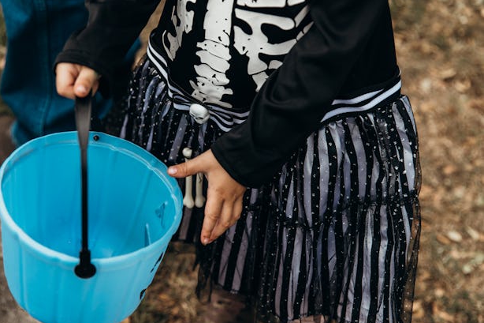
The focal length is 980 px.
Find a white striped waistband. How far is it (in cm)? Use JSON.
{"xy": [239, 118], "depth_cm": 110.0}
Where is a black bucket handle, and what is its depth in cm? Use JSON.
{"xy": [83, 146], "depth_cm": 96.3}
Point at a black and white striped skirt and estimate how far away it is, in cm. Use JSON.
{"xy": [308, 214], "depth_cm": 111.5}
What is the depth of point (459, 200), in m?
1.65
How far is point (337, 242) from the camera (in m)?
1.14
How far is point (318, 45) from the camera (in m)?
0.96
